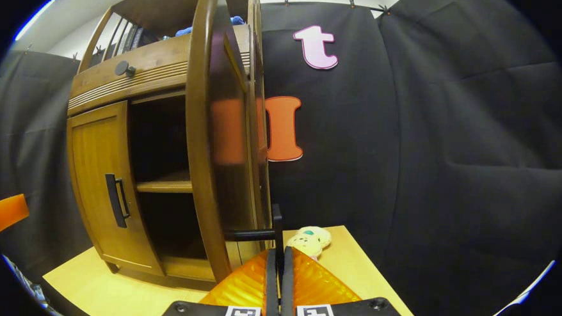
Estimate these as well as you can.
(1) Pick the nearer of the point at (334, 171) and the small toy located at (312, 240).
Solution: the small toy located at (312, 240)
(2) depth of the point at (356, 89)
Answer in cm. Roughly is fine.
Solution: about 92 centimeters
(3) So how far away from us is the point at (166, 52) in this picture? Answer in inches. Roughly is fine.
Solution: about 14 inches
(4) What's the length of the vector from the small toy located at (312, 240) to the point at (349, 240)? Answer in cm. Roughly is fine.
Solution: about 22 centimeters
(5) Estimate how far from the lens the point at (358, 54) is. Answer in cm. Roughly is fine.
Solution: about 89 centimeters
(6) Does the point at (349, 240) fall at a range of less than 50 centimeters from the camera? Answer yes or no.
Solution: no
